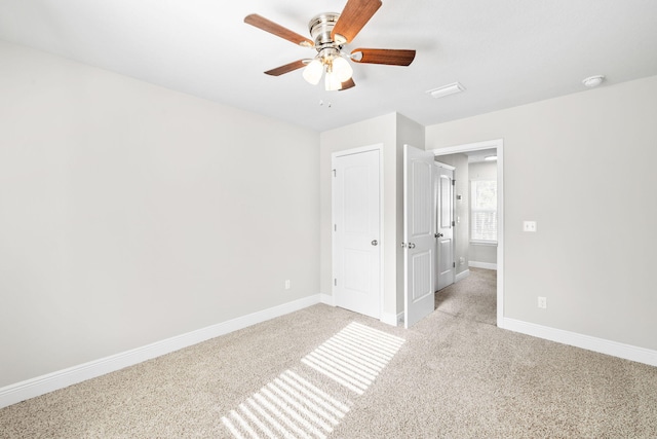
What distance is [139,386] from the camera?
2.15m

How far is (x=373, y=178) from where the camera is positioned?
11.4 ft

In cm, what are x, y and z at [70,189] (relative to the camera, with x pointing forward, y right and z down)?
(216, -199, -23)

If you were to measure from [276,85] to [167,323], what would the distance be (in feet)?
8.00

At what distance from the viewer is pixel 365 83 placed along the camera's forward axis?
8.22 feet

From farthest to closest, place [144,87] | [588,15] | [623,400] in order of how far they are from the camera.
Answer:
[144,87] → [623,400] → [588,15]

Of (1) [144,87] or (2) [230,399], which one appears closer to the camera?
(2) [230,399]

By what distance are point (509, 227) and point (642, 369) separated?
60.3 inches

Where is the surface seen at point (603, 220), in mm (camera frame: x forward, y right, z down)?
(2639, 2579, 10)

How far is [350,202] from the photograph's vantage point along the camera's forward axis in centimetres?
375

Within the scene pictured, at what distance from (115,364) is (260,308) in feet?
4.66

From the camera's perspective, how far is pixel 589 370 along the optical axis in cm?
234

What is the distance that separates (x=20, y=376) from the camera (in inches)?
77.9

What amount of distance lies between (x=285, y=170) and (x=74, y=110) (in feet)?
6.73

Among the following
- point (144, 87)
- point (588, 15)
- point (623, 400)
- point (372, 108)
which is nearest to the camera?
point (588, 15)

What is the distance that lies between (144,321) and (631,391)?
3924mm

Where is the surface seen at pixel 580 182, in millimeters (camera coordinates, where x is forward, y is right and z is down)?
(2742, 2460, -361)

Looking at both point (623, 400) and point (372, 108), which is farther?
point (372, 108)

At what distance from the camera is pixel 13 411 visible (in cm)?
187

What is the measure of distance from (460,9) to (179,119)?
2.48 metres

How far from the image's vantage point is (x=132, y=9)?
1.61m

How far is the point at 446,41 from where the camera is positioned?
190cm
